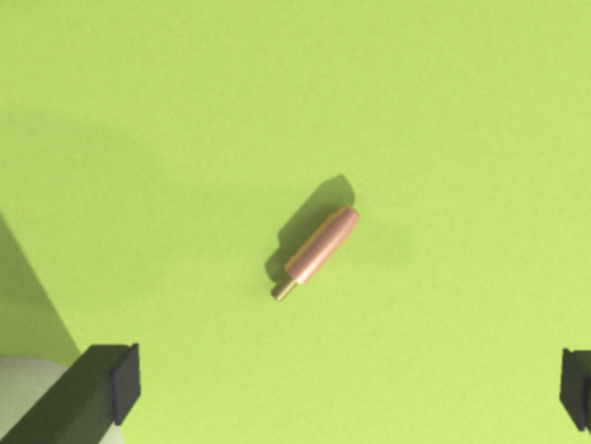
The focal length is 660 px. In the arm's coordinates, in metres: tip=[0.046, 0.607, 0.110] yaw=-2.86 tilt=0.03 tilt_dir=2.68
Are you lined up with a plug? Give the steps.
Plug: at (317, 251)
Where the gripper would land: (346, 264)
Offset right in the picture: about -0.010 m
Offset up in the picture: about 0.007 m
Picture right, in the arm's axes = (cos(yaw), sin(yaw)) = (cos(-2.86), sin(-2.86)) = (-0.961, -0.278)
Picture up, in the arm's axes = (-sin(yaw), cos(yaw)) = (0.278, -0.961)
Move = offset right * picture right + offset up * picture up = -0.010 * (-0.961, -0.278) + 0.007 * (0.278, -0.961) = (0.012, -0.004) m
New position = tip + move = (0.046, 0.607) + (0.012, -0.004) = (0.058, 0.603) m
Distance to move = sqrt(0.012^2 + (-0.004)^2) = 0.013 m
Lined up (within 0.02 m)? 0.013 < 0.02, so yes
